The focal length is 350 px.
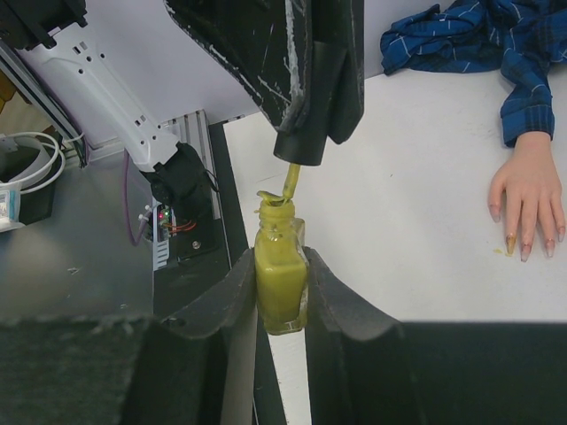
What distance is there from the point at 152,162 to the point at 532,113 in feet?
1.96

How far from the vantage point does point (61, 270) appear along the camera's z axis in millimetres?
617

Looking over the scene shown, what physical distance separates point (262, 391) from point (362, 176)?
38.2cm

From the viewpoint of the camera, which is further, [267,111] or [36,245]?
[36,245]

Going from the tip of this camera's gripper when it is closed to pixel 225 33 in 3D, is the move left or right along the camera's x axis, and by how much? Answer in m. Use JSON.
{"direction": "left", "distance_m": 0.019}

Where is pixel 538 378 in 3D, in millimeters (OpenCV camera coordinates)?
(23, 15, 31)

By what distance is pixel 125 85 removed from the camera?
1.468 feet

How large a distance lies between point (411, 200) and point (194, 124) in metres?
0.52

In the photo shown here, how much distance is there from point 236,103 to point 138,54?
0.24 meters

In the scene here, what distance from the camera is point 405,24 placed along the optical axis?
0.74 meters

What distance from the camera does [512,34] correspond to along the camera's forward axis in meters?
0.67

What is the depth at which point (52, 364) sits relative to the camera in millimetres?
32

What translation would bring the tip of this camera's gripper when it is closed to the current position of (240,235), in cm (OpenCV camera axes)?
(-7.4, 1.6, 44.5)

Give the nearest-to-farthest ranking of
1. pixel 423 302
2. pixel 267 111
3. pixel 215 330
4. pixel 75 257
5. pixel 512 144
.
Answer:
1. pixel 215 330
2. pixel 267 111
3. pixel 423 302
4. pixel 512 144
5. pixel 75 257

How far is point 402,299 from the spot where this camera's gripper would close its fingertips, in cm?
37.5

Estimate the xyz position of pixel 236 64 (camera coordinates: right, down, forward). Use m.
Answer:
(-0.016, -0.052, 0.116)

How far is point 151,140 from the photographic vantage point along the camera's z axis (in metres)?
0.48

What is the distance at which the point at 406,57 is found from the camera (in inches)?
29.08

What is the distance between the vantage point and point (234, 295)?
9.4 centimetres

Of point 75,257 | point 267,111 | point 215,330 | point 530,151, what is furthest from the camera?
point 75,257

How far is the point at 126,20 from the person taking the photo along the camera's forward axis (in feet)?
2.13

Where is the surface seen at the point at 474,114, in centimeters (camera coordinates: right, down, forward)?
(36.2, -19.4, 65.2)

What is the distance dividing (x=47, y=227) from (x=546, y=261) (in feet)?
2.83

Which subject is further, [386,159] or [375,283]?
[386,159]

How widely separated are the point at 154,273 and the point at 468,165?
0.56 meters

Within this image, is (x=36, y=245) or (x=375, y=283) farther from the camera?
(x=36, y=245)

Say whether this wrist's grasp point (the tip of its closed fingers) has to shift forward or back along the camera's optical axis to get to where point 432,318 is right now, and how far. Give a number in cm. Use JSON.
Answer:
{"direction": "forward", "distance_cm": 30.1}
